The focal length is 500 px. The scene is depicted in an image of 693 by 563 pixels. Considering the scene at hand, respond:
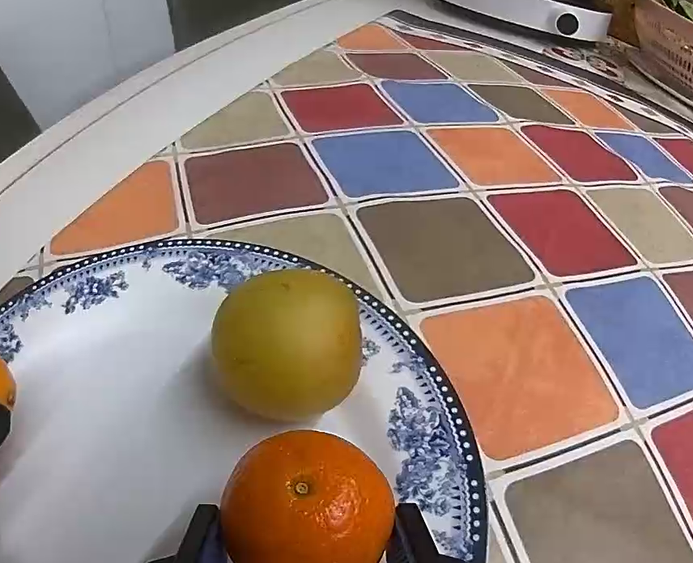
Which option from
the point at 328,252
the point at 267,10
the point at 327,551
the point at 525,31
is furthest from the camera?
the point at 267,10

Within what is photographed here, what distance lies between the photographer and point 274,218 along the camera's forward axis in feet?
0.792

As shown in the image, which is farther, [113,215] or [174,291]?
[113,215]

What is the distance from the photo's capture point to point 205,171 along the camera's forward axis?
27.0 cm

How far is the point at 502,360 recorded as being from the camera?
0.625 feet

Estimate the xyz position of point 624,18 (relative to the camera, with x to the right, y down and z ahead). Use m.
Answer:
(0.374, -0.377, 0.534)

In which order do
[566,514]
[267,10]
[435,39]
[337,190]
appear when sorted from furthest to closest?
[267,10]
[435,39]
[337,190]
[566,514]

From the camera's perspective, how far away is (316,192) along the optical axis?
25.8cm

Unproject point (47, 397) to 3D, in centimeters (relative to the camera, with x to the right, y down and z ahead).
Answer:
(-11.3, 4.0, 16.1)

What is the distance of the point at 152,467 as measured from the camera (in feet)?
0.483

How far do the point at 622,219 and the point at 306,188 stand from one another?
0.187 meters

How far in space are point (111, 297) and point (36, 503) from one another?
89 mm

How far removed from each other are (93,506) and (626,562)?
185mm

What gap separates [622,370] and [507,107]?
0.789 feet

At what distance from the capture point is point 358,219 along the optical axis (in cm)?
24.4

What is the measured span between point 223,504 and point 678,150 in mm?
457

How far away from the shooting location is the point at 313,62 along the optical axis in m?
0.392

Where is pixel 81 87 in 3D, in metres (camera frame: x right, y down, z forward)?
(-0.491, -0.401, 0.820)

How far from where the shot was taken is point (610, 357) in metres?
0.196

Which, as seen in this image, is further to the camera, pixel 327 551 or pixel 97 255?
pixel 97 255

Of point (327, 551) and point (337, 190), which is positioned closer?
point (327, 551)

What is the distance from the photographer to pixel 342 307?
0.144 m

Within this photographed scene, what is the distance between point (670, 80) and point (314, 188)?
50.3cm
